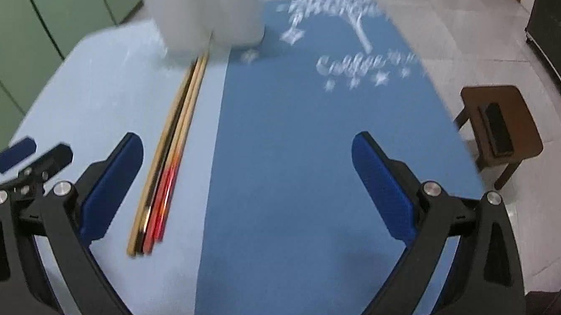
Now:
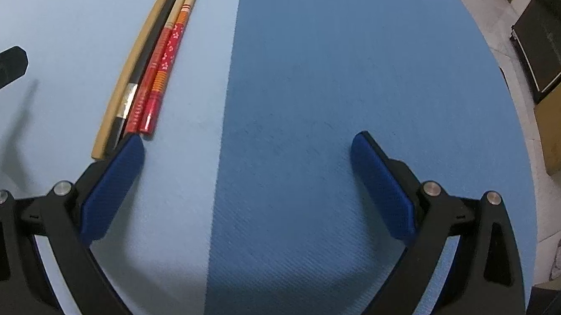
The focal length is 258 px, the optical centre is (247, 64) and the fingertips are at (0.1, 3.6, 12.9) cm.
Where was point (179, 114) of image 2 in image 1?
[177, 228]
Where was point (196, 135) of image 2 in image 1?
[188, 239]
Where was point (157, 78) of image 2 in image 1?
[162, 205]
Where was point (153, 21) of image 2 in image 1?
[157, 164]
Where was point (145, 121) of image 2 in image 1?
[157, 231]
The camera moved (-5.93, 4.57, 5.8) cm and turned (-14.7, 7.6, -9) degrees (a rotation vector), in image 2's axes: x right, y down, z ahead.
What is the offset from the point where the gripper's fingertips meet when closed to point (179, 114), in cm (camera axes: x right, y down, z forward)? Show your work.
Match in image 1: (177, 228)
Lens distortion: too large to triangulate
Depth by eye ≈ 12.2 cm
Right of the camera ≈ -3.4 cm
Down from the camera ≈ 2.5 cm
Offset = (right, down, depth) - fingertips = (-3.4, 2.5, 12.2) - (0.1, 3.6, 12.9) = (-3.5, -1.1, -0.7) cm
Would closing now pinch that exact spot? maybe
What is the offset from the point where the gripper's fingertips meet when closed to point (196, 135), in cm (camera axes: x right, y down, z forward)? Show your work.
Match in image 1: (188, 239)
Lens distortion: too large to triangulate
Depth by eye ≈ 11.5 cm
Right of the camera ≈ -2.4 cm
Down from the camera ≈ 3.3 cm
Offset = (right, down, depth) - fingertips = (-2.4, 3.3, 11.5) - (0.1, 3.6, 12.9) = (-2.5, -0.3, -1.4) cm
Would closing now pinch that exact spot? maybe
